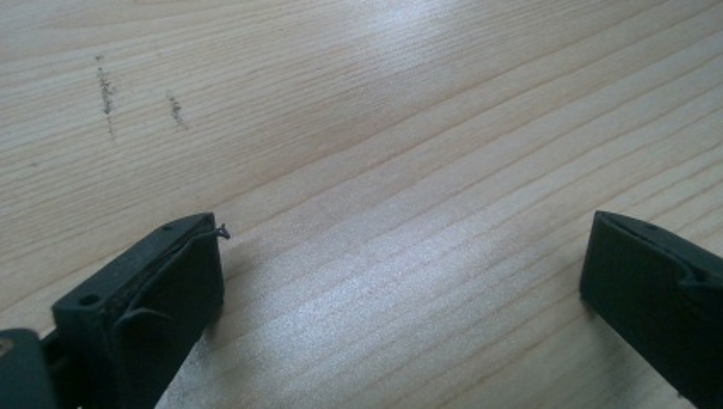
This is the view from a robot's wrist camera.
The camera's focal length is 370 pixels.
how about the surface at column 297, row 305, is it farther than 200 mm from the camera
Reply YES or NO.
NO
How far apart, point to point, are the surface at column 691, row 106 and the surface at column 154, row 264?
Estimated: 16.9 cm.
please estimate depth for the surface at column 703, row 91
It's 13.0 cm away.
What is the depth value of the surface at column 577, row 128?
The depth is 12.3 cm.
